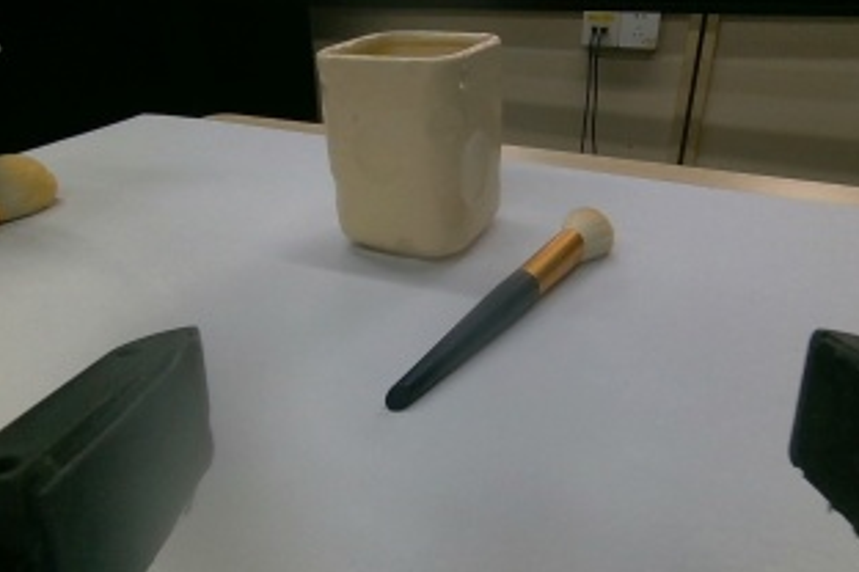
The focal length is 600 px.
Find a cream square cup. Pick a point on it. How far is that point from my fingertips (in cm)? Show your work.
Where the fingertips would meet: pixel (492, 341), depth ≈ 11.2 cm
Cream square cup: pixel (411, 81), depth ≈ 28.1 cm
Ahead = object depth - fingertip depth = 28.1 - 11.2 = 16.9 cm
Right of the fingertips ≈ -2.4 cm
Down from the fingertips ≈ -11.3 cm
Total distance = √(ahead² + right² + down²) = √(16.9² + (-2.4)² + (-11.3)²) = 20.5 cm
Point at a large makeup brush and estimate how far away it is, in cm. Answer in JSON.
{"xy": [582, 243], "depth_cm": 31.5}
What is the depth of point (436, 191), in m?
0.309
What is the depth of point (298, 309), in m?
0.302
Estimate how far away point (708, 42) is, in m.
1.334
